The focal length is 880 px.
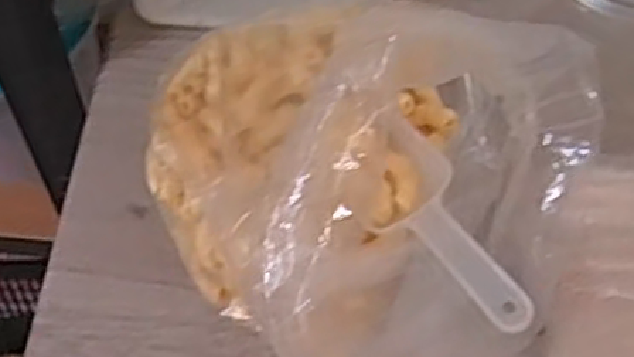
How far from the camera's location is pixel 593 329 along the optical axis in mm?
509

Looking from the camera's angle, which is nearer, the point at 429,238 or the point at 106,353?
the point at 429,238

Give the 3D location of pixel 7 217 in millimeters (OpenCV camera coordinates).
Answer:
(-333, 42, 931)

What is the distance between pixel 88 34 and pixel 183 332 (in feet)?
1.111

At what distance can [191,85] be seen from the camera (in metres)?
0.507

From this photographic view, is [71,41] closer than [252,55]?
No

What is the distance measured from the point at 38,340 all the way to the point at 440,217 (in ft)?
0.848

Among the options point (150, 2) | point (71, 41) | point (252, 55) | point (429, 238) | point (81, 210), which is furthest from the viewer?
point (71, 41)

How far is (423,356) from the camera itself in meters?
0.534

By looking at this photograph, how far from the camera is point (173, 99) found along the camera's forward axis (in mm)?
504

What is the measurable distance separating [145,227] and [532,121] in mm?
256

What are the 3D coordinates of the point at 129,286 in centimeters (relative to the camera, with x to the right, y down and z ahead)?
(-11.8, 6.8, 55.3)

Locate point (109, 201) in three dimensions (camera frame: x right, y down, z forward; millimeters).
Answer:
(-138, 16, 579)

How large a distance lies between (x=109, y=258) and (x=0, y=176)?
397 mm

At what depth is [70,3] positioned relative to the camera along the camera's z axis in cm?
75.4

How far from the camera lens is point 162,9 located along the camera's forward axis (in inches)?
25.05

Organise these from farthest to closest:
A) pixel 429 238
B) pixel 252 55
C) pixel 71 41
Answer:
1. pixel 71 41
2. pixel 252 55
3. pixel 429 238

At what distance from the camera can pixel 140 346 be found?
53.4cm

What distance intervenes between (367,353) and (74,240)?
7.92 inches

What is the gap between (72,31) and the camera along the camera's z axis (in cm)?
76.1

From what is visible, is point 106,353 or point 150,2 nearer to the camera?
point 106,353

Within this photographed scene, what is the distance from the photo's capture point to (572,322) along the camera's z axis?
1.688 feet

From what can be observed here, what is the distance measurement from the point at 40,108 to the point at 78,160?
0.264ft
